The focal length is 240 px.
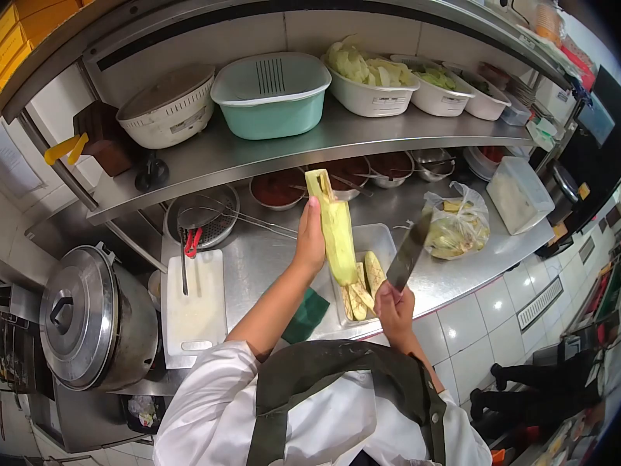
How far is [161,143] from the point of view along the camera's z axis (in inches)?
15.10

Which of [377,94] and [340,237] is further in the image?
[377,94]

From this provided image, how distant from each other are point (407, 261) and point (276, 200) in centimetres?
54.7

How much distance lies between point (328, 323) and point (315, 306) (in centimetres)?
6.2

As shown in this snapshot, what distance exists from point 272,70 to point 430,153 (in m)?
0.72

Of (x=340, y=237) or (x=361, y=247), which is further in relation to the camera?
(x=361, y=247)

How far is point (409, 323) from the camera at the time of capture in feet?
1.08

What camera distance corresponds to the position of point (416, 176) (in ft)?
2.91

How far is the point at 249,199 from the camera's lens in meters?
0.80

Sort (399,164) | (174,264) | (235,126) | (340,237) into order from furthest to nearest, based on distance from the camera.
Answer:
(399,164)
(174,264)
(235,126)
(340,237)

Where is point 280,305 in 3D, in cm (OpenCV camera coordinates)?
(-4.5, 11.0, 34.9)

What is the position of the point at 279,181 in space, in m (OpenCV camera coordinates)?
(-0.095, -0.162, 0.737)

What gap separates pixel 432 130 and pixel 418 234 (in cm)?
38.5

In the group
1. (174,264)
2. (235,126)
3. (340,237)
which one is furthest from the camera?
(174,264)

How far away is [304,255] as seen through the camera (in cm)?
34.1

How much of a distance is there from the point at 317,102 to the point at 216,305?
1.926ft

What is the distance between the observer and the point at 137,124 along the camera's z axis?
1.061ft

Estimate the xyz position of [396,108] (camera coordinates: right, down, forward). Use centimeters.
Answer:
(19.2, -27.2, 44.9)

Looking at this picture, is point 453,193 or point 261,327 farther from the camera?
point 453,193

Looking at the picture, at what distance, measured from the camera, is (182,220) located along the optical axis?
68.0 cm

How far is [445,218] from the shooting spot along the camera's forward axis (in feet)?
2.13

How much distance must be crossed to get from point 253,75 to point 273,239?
0.49m

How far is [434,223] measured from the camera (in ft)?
2.20
